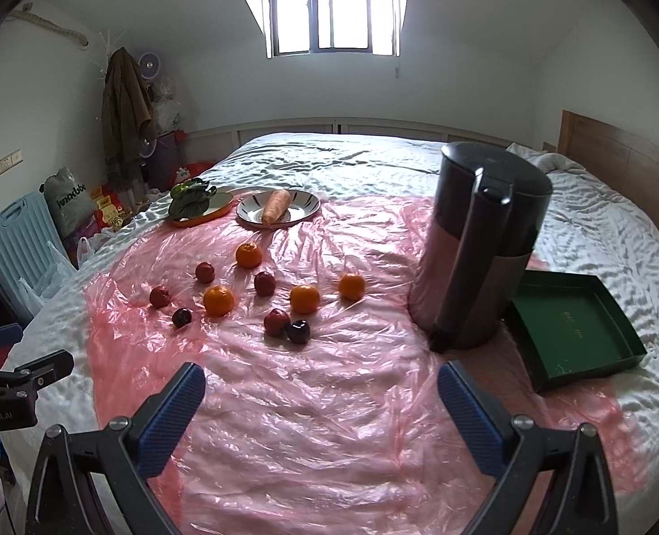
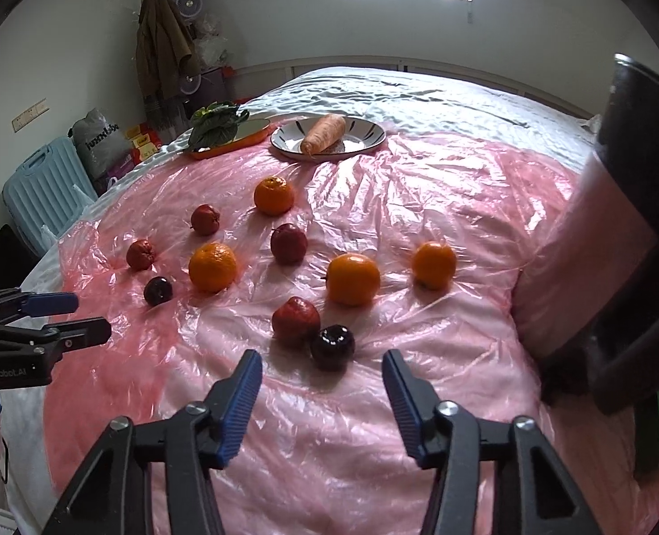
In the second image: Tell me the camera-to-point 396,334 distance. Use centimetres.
Roughly 17.8cm.
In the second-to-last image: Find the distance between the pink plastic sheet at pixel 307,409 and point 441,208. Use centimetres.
I get 24.4cm.
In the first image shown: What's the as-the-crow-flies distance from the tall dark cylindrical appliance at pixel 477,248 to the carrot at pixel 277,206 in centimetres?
roughly 45.2cm
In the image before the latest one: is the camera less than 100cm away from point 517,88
No
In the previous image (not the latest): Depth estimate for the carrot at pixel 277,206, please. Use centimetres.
Somewhere near 56.4cm.
